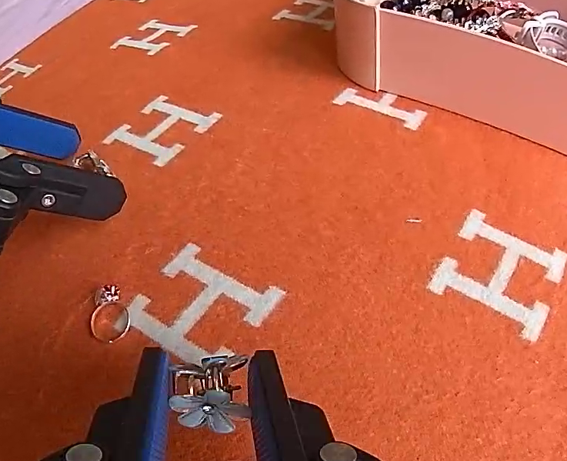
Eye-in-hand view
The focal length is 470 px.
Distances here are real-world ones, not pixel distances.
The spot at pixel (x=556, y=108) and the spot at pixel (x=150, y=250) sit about 18.9 centimeters from each other.
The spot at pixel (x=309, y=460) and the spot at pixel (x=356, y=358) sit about 7.6 centimeters from each other.
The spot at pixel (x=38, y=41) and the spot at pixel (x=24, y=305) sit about 26.6 centimeters from each other.
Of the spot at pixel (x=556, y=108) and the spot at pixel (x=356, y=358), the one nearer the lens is the spot at pixel (x=356, y=358).
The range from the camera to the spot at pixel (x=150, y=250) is 18.1 centimeters.
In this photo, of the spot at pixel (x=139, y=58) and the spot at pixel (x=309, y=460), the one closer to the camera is the spot at pixel (x=309, y=460).
